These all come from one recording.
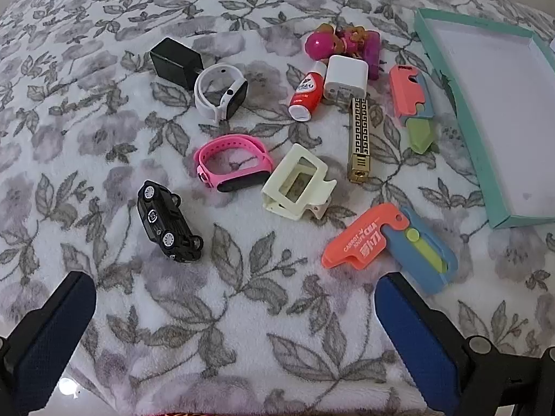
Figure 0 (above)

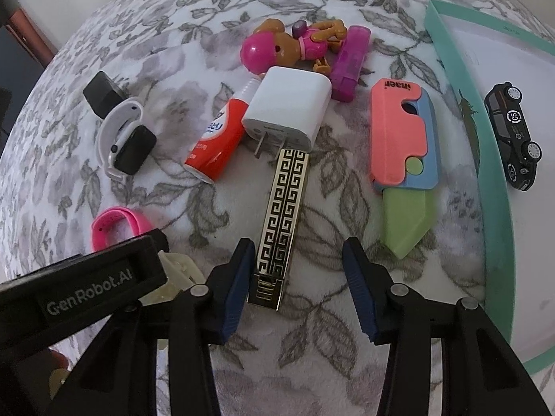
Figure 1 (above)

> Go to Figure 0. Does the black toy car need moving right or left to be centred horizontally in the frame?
Right.
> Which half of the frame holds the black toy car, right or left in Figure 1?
Right.
